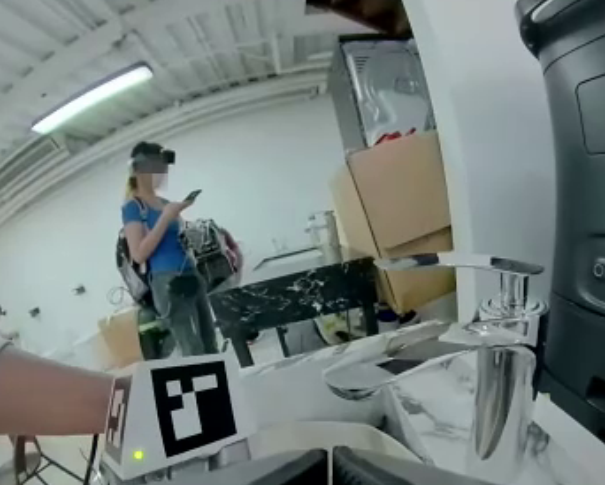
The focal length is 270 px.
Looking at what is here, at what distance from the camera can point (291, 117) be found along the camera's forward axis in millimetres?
3335

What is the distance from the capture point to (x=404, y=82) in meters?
1.476

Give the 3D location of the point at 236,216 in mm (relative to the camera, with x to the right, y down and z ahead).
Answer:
(-804, -326, 3334)

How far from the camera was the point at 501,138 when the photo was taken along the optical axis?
58.0 centimetres

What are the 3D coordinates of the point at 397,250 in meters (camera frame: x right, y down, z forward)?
(0.257, 0.015, 0.713)

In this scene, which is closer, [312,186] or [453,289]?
[453,289]

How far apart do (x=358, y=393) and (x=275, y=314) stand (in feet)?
2.392

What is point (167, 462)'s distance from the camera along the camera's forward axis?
0.106 meters

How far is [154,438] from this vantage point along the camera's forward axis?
109 millimetres

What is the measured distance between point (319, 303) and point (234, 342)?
0.310 m

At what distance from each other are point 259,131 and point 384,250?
3.047 meters

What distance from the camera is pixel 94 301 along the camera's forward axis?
132.73 inches

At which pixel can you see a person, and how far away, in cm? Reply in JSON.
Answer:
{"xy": [167, 259], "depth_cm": 139.2}

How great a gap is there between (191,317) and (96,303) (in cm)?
307.2

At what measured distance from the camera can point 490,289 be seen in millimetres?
599

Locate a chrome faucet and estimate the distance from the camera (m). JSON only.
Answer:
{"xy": [497, 346], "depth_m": 0.119}

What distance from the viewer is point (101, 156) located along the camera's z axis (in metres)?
3.149

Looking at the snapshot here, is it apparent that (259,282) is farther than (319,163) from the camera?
No

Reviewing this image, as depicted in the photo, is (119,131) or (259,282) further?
(119,131)
